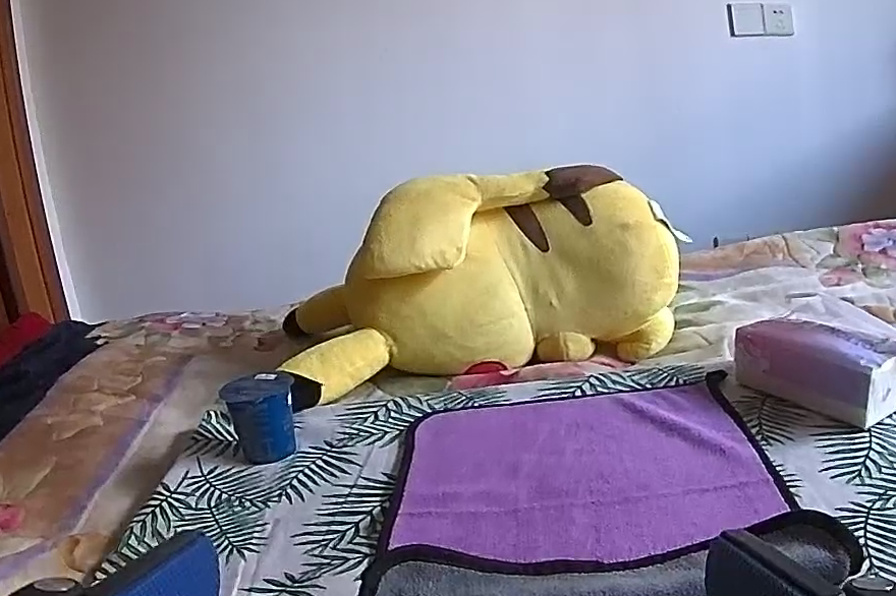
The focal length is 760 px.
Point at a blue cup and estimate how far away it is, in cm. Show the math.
Position in the image: (259, 398)
Endpoints: (252, 374), (274, 461)
Size in pixels = √((274 - 252)² + (461 - 374)²) = 90 px
Real size ≈ 8.2 cm
Distance from the camera = focal length × real size / size in pixels = 760 × 8.2 / 90 = 69.2 cm
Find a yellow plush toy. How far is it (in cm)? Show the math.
Position in the image: (468, 270)
Endpoints: (461, 175), (486, 360)
Size in pixels = √((486 - 461)² + (360 - 175)²) = 187 px
Real size ≈ 21.6 cm
Distance from the camera = focal length × real size / size in pixels = 760 × 21.6 / 187 = 87.8 cm
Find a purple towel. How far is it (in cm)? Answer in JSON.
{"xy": [575, 513], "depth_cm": 53.1}
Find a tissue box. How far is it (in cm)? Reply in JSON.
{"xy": [847, 375], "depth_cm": 58.8}
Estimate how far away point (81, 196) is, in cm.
189.1
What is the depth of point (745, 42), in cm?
170.3
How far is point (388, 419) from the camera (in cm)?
73.7
